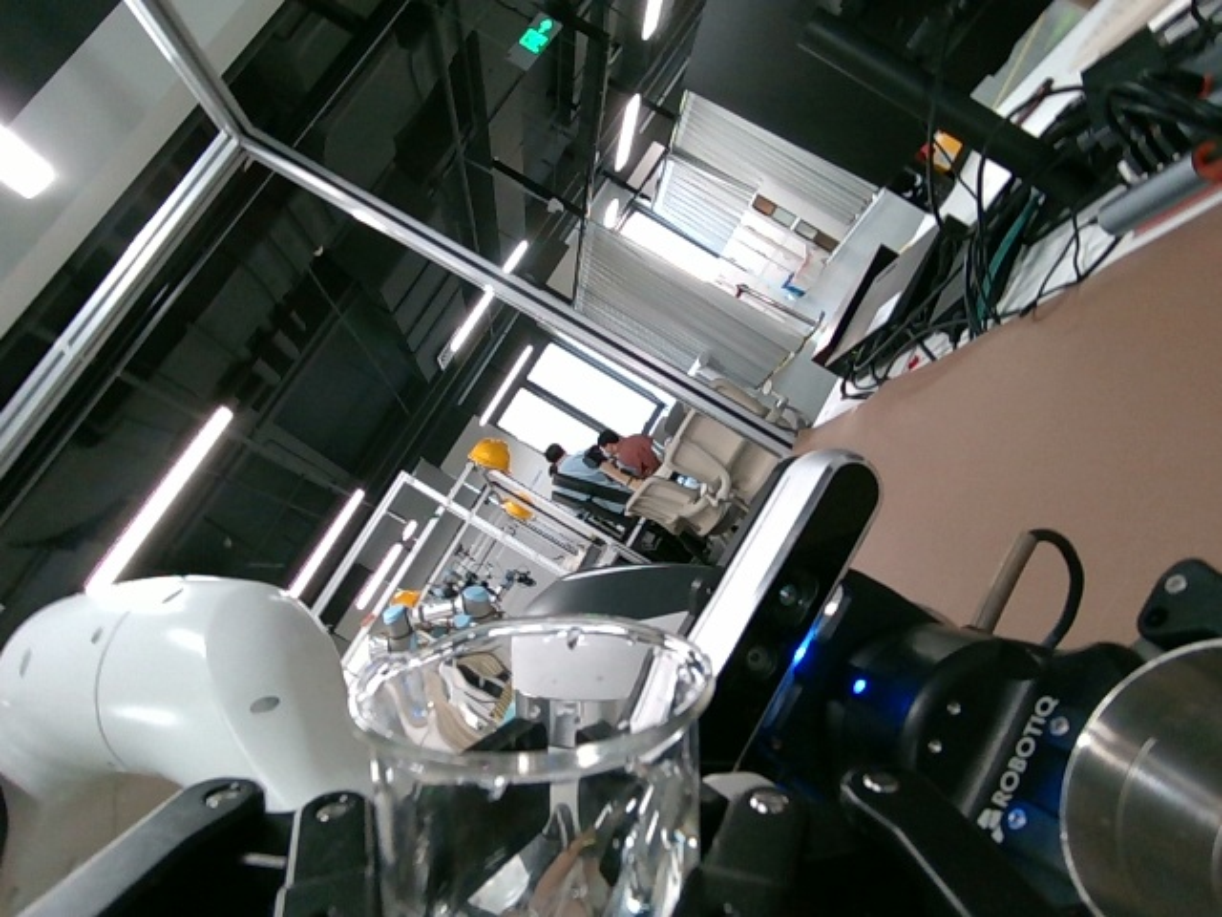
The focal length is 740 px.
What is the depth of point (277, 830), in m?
0.107
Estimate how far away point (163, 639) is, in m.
0.416
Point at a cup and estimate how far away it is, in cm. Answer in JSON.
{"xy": [600, 711], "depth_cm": 12.8}
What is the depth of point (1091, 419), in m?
0.497
